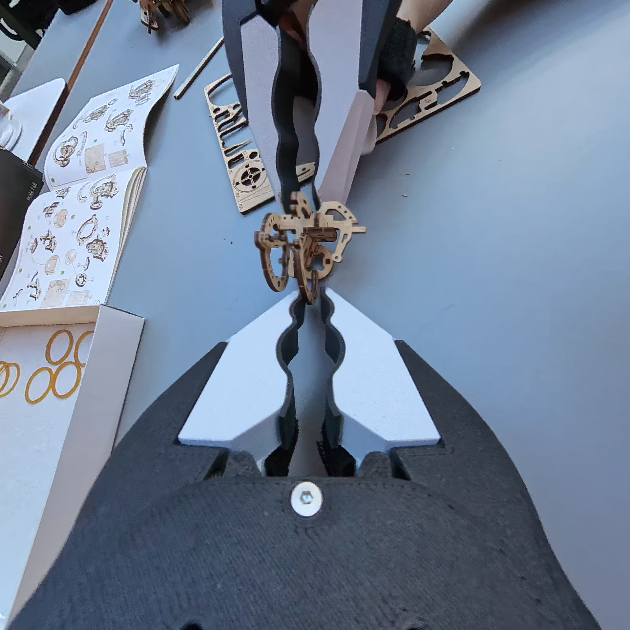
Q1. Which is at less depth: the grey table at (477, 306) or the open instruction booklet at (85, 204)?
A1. the grey table

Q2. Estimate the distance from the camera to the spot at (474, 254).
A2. approx. 14.2 centimeters

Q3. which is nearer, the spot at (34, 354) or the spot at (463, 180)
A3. the spot at (463, 180)

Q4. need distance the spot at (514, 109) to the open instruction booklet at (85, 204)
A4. approx. 35.0 centimeters

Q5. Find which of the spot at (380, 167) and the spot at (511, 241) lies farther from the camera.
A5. the spot at (380, 167)

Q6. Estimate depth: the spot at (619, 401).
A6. approx. 10.7 centimeters

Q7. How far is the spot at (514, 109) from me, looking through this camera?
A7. approx. 16.0 centimeters

